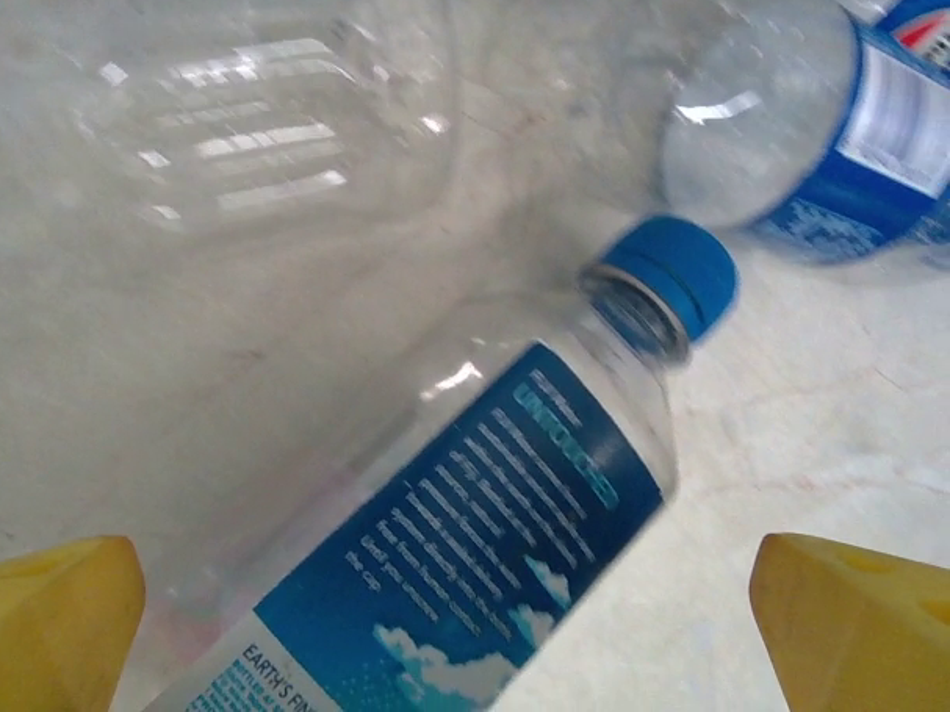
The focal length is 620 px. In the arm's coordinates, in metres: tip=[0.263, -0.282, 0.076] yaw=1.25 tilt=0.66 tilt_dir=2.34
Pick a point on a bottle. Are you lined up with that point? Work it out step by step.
Bottle: at (506, 457)
Where the gripper would land, going straight down: (445, 570)
Gap right in the image ≈ 0.010 m
Gap up in the image ≈ 0.017 m
Image right, in the arm's axes = (cos(yaw), sin(yaw)) = (cos(1.25), sin(1.25)) = (0.315, 0.949)
Image up, in the arm's axes = (-sin(yaw), cos(yaw)) = (-0.949, 0.315)
Move = gap right * image right + gap up * image up = 0.010 * (0.315, 0.949) + 0.017 * (-0.949, 0.315) = (-0.013, 0.015) m
Goal = tip + move = (0.263, -0.282) + (-0.013, 0.015) = (0.250, -0.267) m
Distance to move = sqrt((-0.013)^2 + 0.015^2) = 0.01985 m
Lined up (within 0.02 m)? 0.01985 < 0.02, so yes
